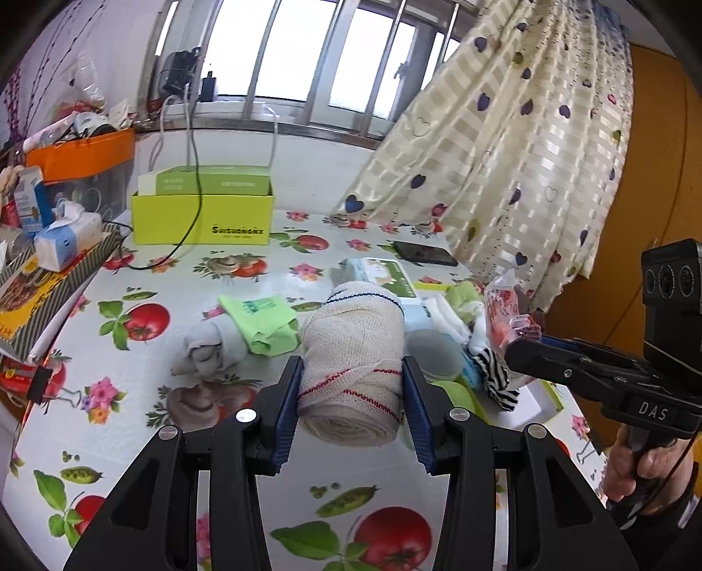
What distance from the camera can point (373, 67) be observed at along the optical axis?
52.3 cm

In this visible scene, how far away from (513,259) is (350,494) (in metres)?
0.932

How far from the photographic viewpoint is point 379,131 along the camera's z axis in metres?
0.605

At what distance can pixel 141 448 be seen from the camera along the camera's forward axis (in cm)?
15.3

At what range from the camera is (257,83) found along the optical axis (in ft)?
1.460

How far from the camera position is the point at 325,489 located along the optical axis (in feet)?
0.596

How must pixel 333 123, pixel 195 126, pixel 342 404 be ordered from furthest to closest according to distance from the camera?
1. pixel 333 123
2. pixel 195 126
3. pixel 342 404

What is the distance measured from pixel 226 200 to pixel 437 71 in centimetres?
55.7

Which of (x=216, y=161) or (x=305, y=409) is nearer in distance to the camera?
(x=305, y=409)

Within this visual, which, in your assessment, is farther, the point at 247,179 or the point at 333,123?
the point at 333,123

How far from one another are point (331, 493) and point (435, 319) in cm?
27.5

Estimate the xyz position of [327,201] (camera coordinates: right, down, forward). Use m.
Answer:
(-0.054, -0.235, 0.651)

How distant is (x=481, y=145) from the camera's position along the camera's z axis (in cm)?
55.5

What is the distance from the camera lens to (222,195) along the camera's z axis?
39.9 centimetres

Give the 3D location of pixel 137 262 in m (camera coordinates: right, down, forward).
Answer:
(-0.352, -0.053, 0.345)

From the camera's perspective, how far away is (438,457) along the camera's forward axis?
64mm

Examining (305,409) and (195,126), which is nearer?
(305,409)

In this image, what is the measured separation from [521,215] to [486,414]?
75.6cm

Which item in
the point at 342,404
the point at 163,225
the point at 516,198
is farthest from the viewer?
the point at 516,198

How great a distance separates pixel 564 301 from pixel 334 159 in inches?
40.24

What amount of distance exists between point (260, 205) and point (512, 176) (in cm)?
64.4

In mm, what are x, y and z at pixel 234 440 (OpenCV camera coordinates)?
(-32, 41, 64)

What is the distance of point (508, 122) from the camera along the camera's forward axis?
0.509m
